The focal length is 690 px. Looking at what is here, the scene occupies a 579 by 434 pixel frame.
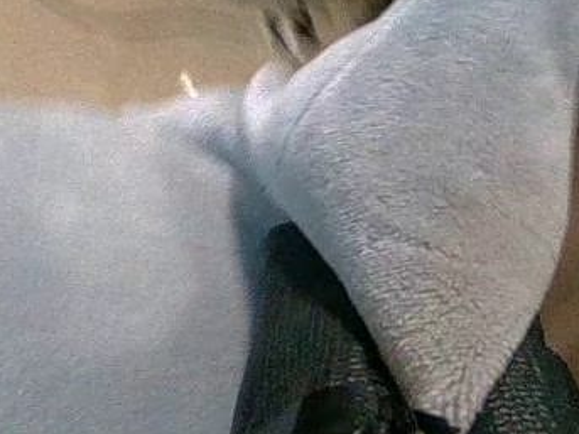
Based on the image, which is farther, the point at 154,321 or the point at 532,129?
the point at 154,321

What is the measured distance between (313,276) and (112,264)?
4.4 cm

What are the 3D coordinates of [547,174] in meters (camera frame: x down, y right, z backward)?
(-0.004, 0.025, -0.065)

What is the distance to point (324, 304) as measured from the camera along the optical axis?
0.208 ft

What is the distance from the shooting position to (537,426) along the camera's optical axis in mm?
56

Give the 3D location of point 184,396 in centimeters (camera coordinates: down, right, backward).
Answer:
(2.2, -1.3, -8.7)

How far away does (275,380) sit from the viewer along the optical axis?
0.061 meters

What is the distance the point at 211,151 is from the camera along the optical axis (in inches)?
4.24

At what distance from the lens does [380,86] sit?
67 millimetres

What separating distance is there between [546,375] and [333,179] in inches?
1.04

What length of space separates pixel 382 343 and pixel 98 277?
2.08 inches

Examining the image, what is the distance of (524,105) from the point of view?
6.5 centimetres

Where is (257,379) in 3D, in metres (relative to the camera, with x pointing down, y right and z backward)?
(0.015, -0.003, -0.063)

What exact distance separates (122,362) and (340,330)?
0.133ft

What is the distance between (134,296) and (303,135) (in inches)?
1.62

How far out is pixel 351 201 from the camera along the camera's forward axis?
0.211ft

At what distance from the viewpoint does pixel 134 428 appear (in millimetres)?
86

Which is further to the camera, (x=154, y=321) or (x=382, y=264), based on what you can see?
(x=154, y=321)

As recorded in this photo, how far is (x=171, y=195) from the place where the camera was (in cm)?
10.7

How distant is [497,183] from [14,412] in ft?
0.212
